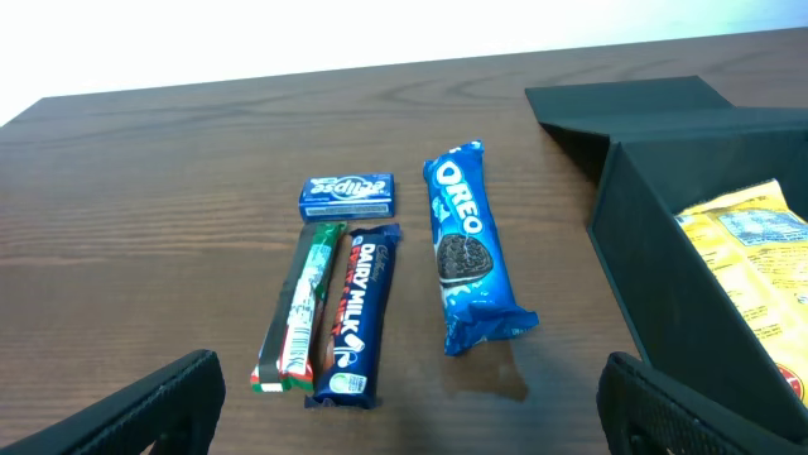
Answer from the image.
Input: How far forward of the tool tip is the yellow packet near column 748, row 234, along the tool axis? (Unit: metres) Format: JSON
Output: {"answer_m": 0.146}
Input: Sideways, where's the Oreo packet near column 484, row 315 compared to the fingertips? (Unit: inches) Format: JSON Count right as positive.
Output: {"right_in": 1.7}
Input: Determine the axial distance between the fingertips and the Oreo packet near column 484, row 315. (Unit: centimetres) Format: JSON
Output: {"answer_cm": 11.4}
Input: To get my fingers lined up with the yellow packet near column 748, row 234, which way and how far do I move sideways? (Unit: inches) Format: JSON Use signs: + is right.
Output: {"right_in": 8.0}
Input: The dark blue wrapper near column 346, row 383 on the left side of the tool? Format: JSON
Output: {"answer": true}
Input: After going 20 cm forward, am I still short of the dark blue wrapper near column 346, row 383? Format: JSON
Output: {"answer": false}
